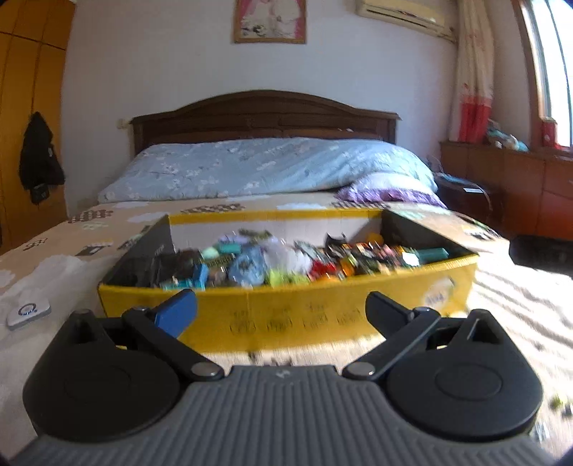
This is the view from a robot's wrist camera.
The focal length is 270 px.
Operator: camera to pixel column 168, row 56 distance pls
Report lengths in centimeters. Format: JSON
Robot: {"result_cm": 171.5}
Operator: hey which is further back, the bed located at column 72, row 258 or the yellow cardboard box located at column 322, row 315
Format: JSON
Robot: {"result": "bed"}
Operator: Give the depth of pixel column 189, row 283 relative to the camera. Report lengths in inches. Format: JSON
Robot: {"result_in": 10.5}
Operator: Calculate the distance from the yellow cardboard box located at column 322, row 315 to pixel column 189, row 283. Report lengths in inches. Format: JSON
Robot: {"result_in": 5.9}
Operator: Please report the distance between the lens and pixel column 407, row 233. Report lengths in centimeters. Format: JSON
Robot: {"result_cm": 50.5}
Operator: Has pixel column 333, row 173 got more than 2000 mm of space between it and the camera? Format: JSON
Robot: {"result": false}
